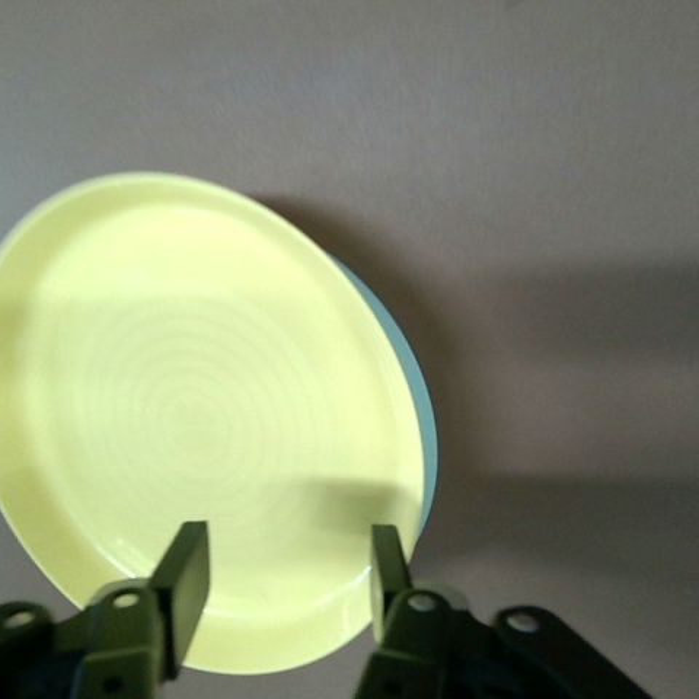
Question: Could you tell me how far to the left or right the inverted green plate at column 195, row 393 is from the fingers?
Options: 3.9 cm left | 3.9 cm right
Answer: 3.9 cm left

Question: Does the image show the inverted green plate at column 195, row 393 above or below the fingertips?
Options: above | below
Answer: above

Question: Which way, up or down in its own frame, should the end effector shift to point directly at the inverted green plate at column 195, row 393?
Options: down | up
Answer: up

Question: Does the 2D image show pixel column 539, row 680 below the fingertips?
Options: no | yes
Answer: yes

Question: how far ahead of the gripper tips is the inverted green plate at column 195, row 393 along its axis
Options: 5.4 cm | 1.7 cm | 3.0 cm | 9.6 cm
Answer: 5.4 cm

